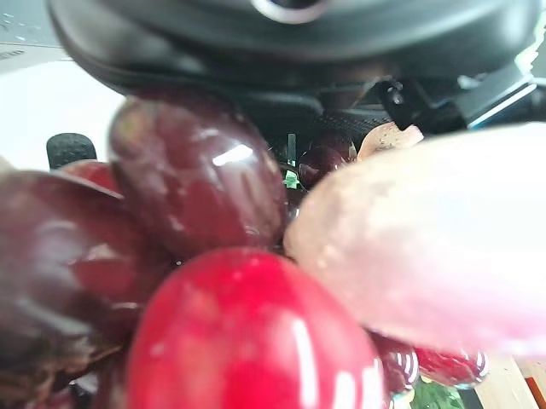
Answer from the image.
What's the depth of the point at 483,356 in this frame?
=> 7.1 centimetres
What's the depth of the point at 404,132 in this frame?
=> 9.2 centimetres
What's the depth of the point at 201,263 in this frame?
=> 5.6 centimetres
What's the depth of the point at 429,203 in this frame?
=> 7.8 centimetres
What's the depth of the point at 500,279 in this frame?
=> 5.4 centimetres
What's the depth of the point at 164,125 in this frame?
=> 5.3 centimetres
